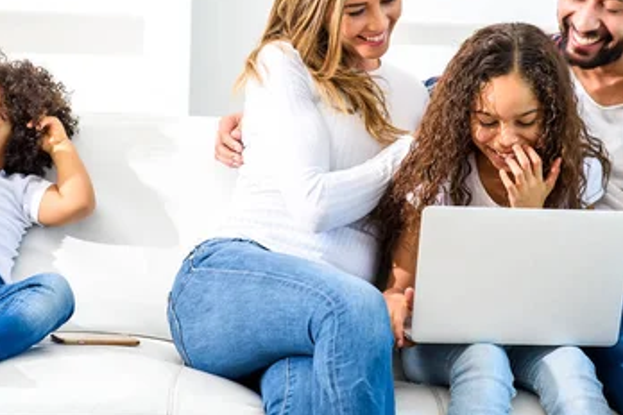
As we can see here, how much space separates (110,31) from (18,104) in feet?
3.64

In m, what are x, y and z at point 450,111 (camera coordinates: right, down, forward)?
(0.24, -0.16, 1.98)

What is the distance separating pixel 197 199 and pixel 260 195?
14.2 inches

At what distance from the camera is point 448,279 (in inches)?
70.1

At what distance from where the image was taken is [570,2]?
2.21 meters

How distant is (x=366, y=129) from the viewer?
6.77ft

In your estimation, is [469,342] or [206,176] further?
[206,176]

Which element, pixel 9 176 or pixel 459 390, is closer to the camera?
pixel 459 390

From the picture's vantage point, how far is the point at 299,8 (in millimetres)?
2089

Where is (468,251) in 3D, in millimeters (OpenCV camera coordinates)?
(234, 65, 1750)

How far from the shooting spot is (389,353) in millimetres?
1739

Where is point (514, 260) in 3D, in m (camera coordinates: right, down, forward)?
(0.31, 0.08, 1.77)

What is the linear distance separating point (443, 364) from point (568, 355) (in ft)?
0.70

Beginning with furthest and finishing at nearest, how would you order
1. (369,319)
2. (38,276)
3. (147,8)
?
(147,8) → (38,276) → (369,319)

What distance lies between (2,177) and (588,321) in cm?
119

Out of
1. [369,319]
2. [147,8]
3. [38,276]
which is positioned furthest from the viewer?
[147,8]

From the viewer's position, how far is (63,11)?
3159 millimetres

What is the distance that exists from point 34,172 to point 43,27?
1.18 metres

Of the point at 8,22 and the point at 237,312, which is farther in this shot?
the point at 8,22

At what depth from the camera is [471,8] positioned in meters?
3.16

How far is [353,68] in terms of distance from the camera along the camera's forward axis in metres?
2.13

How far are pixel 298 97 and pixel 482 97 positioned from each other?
0.31 metres

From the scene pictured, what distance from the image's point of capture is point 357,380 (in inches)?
65.6
